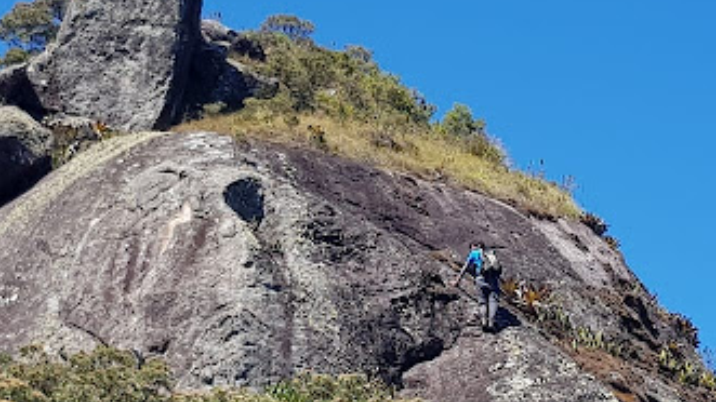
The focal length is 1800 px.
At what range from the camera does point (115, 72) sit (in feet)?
160

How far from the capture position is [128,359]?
32.4 meters

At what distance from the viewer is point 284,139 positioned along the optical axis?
4501 cm

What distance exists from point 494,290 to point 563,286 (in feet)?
16.0

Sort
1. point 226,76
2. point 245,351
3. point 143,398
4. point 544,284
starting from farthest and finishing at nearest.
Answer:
point 226,76 > point 544,284 > point 245,351 > point 143,398

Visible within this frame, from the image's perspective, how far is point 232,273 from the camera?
37.4 metres

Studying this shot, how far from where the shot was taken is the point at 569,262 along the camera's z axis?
4443 centimetres

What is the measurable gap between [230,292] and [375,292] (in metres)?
3.35

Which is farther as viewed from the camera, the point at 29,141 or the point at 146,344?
the point at 29,141

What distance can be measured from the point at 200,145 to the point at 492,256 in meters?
7.73

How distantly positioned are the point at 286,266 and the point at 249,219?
68.6 inches

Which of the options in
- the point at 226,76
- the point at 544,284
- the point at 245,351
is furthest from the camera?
the point at 226,76

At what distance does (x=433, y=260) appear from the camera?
133 feet

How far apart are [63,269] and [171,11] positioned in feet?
38.1

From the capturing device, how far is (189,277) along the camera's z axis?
37741 millimetres

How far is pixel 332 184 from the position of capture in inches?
1647

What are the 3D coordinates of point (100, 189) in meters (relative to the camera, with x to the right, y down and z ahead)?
(-5.88, -0.27, 41.57)

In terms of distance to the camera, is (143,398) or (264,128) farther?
(264,128)

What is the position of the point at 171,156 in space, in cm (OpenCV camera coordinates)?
(-427, -102, 4173)

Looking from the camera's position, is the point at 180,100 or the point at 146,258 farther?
the point at 180,100

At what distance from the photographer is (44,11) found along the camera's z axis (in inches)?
2938

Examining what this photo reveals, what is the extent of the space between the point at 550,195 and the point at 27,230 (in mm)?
14910

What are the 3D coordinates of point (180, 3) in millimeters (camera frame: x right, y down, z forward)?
(-4766, -5324, 48986)
